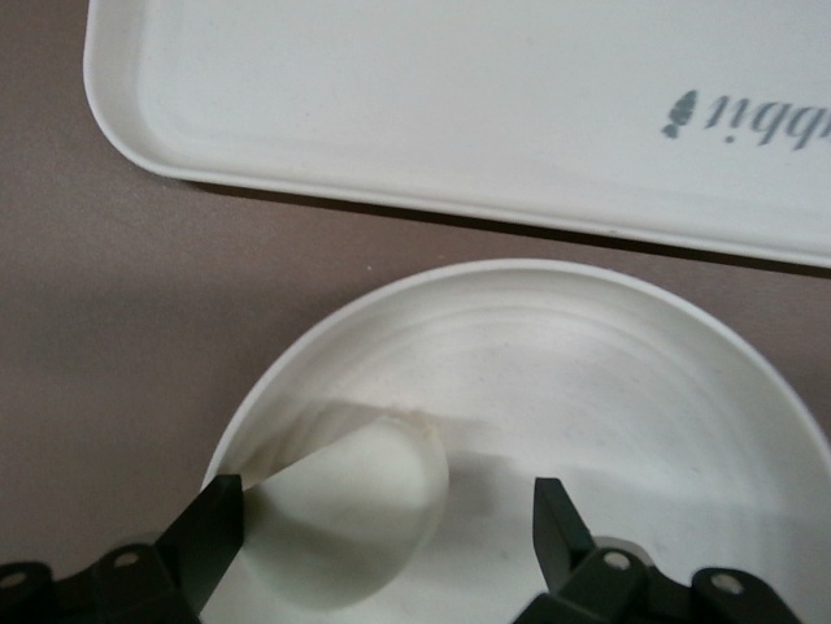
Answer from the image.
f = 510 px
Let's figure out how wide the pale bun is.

approximately 4.3 centimeters

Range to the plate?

approximately 16.6 centimeters

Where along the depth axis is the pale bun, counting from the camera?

approximately 14.1 centimeters

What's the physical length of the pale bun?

approximately 6.4 centimeters

